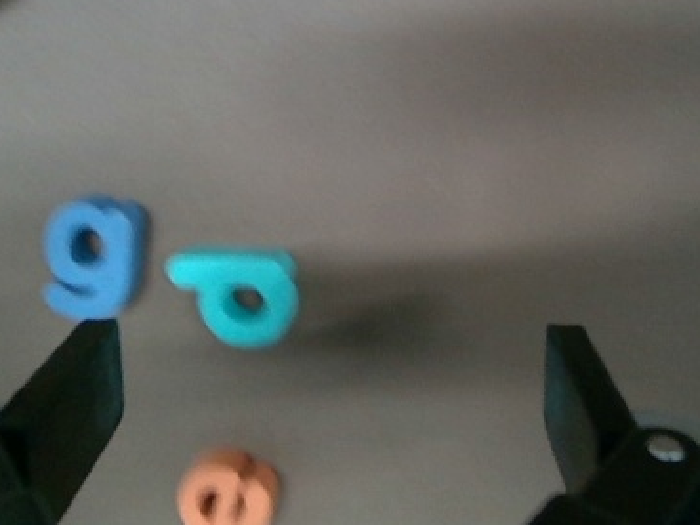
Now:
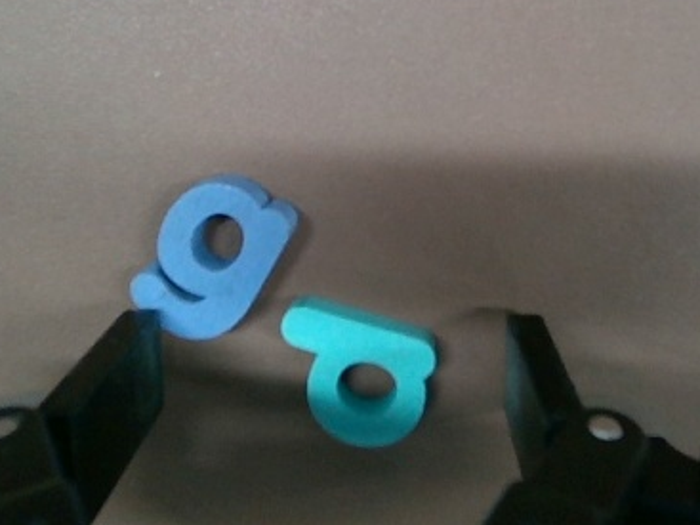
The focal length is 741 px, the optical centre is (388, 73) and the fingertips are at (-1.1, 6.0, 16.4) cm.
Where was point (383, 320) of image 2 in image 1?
[236, 250]
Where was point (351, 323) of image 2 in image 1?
[214, 258]
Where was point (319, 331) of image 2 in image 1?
[194, 270]
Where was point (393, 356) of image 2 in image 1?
[254, 273]
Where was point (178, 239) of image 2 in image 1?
[60, 255]
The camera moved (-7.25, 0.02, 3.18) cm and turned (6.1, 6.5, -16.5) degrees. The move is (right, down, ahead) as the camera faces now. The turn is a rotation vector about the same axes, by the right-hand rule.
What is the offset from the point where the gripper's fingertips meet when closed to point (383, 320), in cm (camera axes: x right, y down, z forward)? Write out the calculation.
Same point in image 1: (236, 250)
Lens distortion: small
With the camera's turn undone = (236, 250) rotated by (-6.1, -6.5, 16.5) degrees = (82, 276)
Parallax in x = 82 - 383 = -301 px
Pixels from centre = 82 - 388 = -306 px
Depth = (focal length * move right - pixels from centre * move ahead) / parallax = (741 * (-7.25) - (-306) * 3.18) / (-301) = (-5372.25 - (-973.08)) / (-301) = -4399.17 / (-301) = 14.6 cm
Right of the camera = (x - centre x) * depth / focal length = (383 - 388) * 14.6 / 741 = -0.1 cm
Down from the camera = (y - centre y) * depth / focal length = (320 - 73) * 14.6 / 741 = 4.9 cm
From the fingertips = (right, down, depth) - fingertips = (-0.1, 4.9, 14.6) - (-1.1, 6.0, 16.4) = (1.0, -1.1, -1.8) cm
If I closed now, would that point be between the fingertips? maybe
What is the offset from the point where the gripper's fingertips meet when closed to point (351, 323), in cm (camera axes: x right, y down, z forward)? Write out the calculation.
Same point in image 1: (214, 258)
Lens distortion: small
With the camera's turn undone = (214, 258) rotated by (-6.1, -6.5, 16.5) degrees = (56, 278)
Parallax in x = 56 - 351 = -295 px
Pixels from centre = 56 - 388 = -332 px
Depth = (focal length * move right - pixels from centre * move ahead) / parallax = (741 * (-7.25) - (-332) * 3.18) / (-295) = (-5372.25 - (-1055.76)) / (-295) = -4316.49 / (-295) = 14.6 cm
Right of the camera = (x - centre x) * depth / focal length = (351 - 388) * 14.6 / 741 = -0.7 cm
Down from the camera = (y - centre y) * depth / focal length = (323 - 73) * 14.6 / 741 = 4.9 cm
From the fingertips = (right, down, depth) - fingertips = (-0.7, 4.9, 14.6) - (-1.1, 6.0, 16.4) = (0.4, -1.1, -1.8) cm
If I closed now, would that point be between the fingertips? maybe
